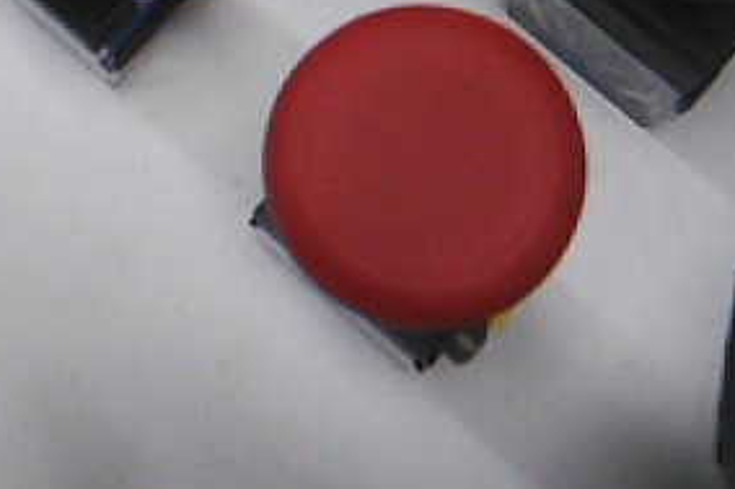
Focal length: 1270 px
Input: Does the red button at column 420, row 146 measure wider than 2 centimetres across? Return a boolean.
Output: true
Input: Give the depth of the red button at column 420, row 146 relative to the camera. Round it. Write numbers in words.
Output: fifteen centimetres
